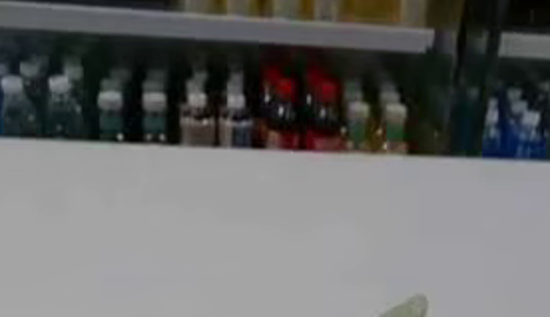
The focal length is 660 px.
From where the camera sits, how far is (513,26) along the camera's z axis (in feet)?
3.765

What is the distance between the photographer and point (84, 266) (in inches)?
13.03

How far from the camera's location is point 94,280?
32.1cm

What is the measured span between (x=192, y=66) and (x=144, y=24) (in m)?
0.260

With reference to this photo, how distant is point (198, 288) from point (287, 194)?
0.103 metres

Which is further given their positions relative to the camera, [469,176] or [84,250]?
[469,176]

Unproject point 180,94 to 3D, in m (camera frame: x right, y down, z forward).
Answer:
(-0.172, -0.117, 1.274)

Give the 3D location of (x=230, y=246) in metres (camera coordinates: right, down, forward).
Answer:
(-0.023, 0.047, 0.349)

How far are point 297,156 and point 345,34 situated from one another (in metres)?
0.717

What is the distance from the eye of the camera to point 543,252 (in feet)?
1.167

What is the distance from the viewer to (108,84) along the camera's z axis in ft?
4.024

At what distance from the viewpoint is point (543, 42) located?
3.699 feet

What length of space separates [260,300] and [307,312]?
24 mm

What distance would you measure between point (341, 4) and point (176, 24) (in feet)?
0.914

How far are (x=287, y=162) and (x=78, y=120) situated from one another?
82.2 centimetres

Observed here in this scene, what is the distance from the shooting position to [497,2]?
1036 millimetres

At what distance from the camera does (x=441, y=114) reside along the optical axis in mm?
1130

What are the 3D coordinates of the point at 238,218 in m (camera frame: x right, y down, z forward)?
(-0.020, 0.034, 0.373)

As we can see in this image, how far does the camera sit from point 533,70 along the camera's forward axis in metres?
1.388
